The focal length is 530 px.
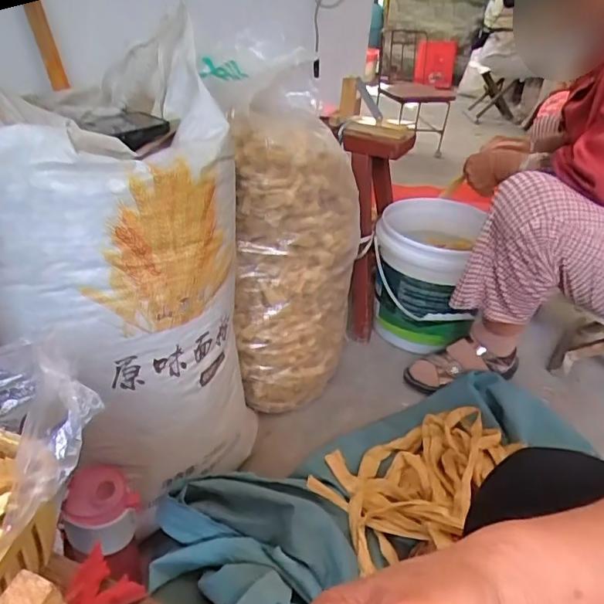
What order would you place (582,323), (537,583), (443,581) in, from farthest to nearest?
1. (582,323)
2. (537,583)
3. (443,581)

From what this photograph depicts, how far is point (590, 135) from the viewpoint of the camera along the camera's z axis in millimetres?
668

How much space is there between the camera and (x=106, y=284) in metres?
0.53

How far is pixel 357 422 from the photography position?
3.298 ft

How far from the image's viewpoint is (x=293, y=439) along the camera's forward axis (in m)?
0.99

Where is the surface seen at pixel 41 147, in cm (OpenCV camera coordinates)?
(-23.1, -13.6, 46.8)

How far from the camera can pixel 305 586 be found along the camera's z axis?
65.8 cm

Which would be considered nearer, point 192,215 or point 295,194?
point 192,215

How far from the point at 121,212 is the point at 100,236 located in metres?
0.03

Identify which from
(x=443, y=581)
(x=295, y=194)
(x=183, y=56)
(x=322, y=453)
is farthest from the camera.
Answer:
(x=322, y=453)

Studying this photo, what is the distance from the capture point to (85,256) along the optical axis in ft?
1.68

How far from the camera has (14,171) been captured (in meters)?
0.47

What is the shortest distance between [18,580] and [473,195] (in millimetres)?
1109

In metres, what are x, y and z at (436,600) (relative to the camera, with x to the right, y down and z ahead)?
(0.052, 0.114, 0.202)

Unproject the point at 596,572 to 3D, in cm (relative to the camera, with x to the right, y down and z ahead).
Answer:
(13.7, 12.5, 24.5)

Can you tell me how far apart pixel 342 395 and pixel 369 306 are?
0.27 metres

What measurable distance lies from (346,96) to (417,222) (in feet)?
1.03

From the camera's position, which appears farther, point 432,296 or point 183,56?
point 432,296

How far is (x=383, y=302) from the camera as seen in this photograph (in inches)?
45.01

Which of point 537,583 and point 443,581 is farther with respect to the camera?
point 537,583

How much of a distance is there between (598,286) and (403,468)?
421mm

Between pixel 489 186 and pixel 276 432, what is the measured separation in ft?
2.08

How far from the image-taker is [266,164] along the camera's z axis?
747mm
